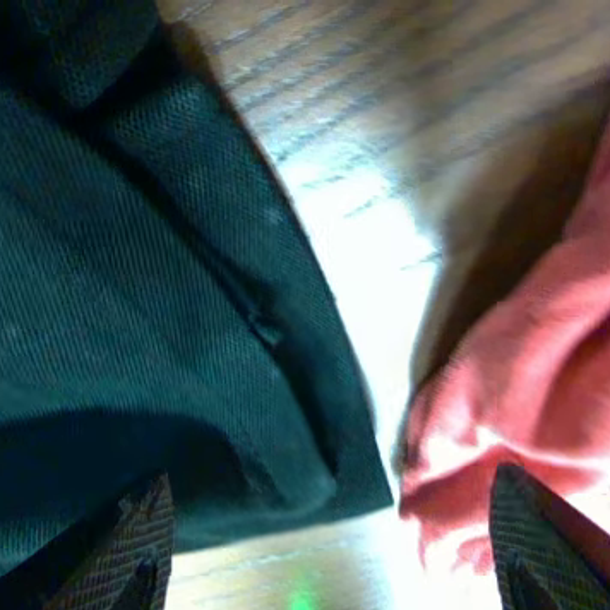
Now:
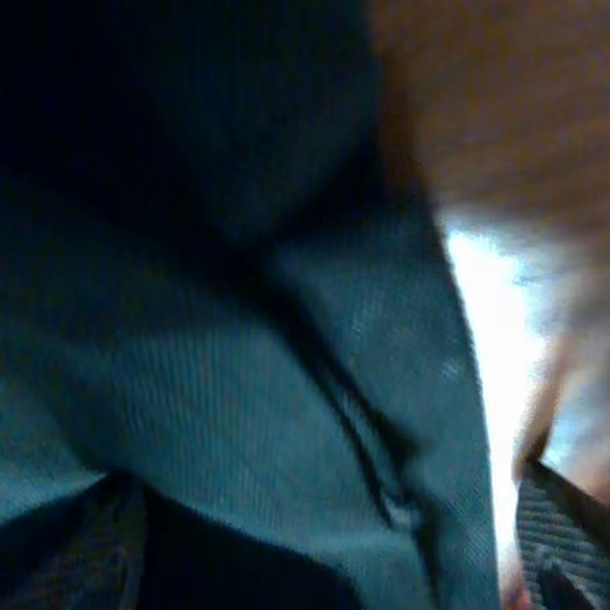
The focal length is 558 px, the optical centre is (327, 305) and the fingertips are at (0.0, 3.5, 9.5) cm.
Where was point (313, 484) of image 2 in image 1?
[197, 319]
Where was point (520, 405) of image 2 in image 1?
[342, 246]
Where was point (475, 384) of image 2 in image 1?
[300, 231]
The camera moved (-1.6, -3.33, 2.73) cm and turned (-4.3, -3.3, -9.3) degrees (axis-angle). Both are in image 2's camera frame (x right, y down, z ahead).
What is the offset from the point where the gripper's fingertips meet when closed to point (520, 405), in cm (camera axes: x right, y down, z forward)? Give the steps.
Same point in image 1: (342, 246)
Lens distortion: small
With the camera's turn undone = (342, 246) rotated by (4.3, 3.3, 9.3) degrees = (387, 209)
Shift in y = 209 − 405 = -196 px
Pixels from centre = 209 − 305 = -96 px
Depth = (focal length × move down − pixels from centre × move ahead) / shift = (558 × (-3.33) − (-96) × 2.73) / (-196) = (-1858.14 − (-262.08)) / (-196) = -1596.06 / (-196) = 8.1 cm
Right of the camera = (x − centre x) × depth / focal length = (520 − 327) × 8.1 / 558 = 2.8 cm
Down from the camera = (y − centre y) × depth / focal length = (405 − 305) × 8.1 / 558 = 1.5 cm
From the fingertips = (right, down, depth) − fingertips = (2.8, 1.5, 8.1) − (0.0, 3.5, 9.5) = (2.8, -2.0, -1.4) cm
Between the fingers? no
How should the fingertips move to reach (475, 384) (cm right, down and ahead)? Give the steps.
Same point in image 1: (300, 231)
Lens distortion: small
With the camera's turn undone = (300, 231) rotated by (4.3, 3.3, 9.3) degrees = (348, 187)
Shift in y = 187 − 384 = -197 px
Pixels from centre = 187 − 305 = -118 px
Depth = (focal length × move down − pixels from centre × move ahead) / shift = (558 × (-3.33) − (-118) × 2.73) / (-197) = (-1858.14 − (-322.14)) / (-197) = -1536 / (-197) = 7.8 cm
Right of the camera = (x − centre x) × depth / focal length = (475 − 327) × 7.8 / 558 = 2.1 cm
Down from the camera = (y − centre y) × depth / focal length = (384 − 305) × 7.8 / 558 = 1.1 cm
From the fingertips = (right, down, depth) − fingertips = (2.1, 1.1, 7.8) − (0.0, 3.5, 9.5) = (2.1, -2.4, -1.7) cm
Between the fingers? no
